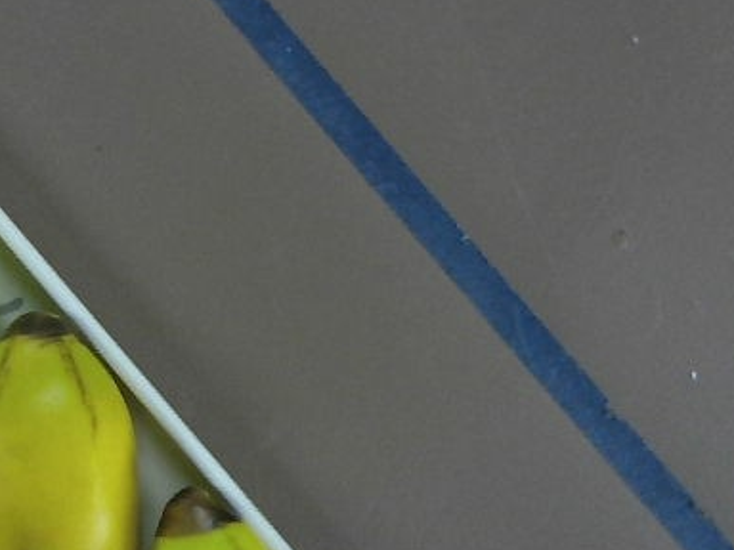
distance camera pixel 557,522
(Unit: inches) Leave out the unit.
8.5

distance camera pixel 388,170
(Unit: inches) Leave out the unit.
8.3

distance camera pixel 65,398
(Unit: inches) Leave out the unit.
6.9

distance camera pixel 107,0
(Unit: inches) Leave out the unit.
8.1

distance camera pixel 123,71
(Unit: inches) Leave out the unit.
8.1

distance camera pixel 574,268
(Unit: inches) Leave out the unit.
8.5

